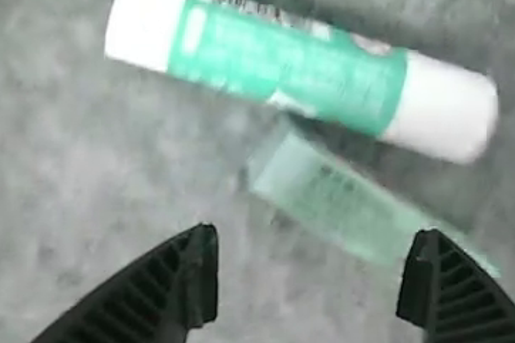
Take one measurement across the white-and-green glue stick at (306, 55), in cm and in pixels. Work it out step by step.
Real span ≈ 1.8 cm
Edges: (290, 109), (317, 22)
Span in the image = √((317 − 290)² + (109 − 22)²) = 91 px
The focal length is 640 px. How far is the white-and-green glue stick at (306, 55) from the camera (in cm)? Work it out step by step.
Distance from the camera = focal length × real span ÷ span in the image = 640 × 1.8 ÷ 91 = 12.7 cm
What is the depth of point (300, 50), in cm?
12.2
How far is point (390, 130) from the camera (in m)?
0.13
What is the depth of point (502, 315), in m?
0.10
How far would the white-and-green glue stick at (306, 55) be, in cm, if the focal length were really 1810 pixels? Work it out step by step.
Distance from the camera = focal length × real span ÷ span in the image = 1810 × 1.8 ÷ 91 = 35.8 cm
